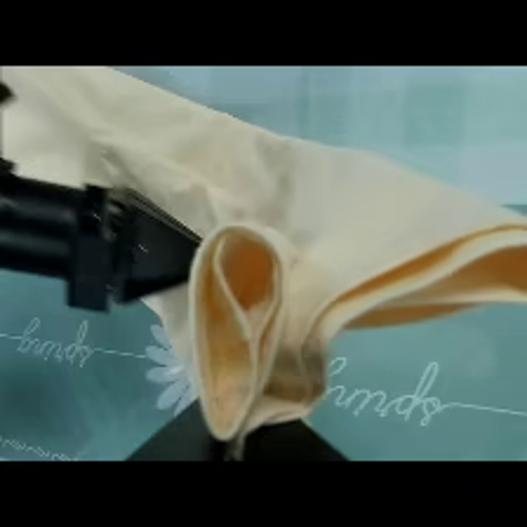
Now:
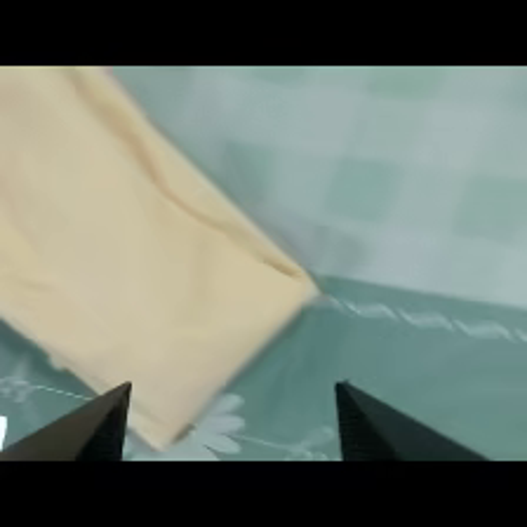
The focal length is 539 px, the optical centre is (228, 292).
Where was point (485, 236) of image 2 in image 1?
[445, 148]
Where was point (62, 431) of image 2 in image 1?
on the gripper
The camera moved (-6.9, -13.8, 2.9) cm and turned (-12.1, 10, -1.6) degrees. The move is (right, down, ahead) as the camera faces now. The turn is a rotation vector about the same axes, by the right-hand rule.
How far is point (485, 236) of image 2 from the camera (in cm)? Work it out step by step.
Match in image 1: (445, 148)
Lens distortion: small
With the camera's turn undone = (445, 148) rotated by (12.1, -10, 1.6) degrees = (360, 34)
Disparity in y = 34 - 236 = -202 px
Pixels from centre = 34 - 292 = -258 px
Depth = (focal length * move down - pixels from centre * move ahead) / disparity = (539 * (-13.8) - (-258) * 2.9) / (-202) = (-7438.2 - (-748.2)) / (-202) = -6690 / (-202) = 33.1 cm
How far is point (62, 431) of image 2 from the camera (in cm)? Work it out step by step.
Match in image 1: it moves with the camera, so can't triangulate
Depth ~ 14.7 cm
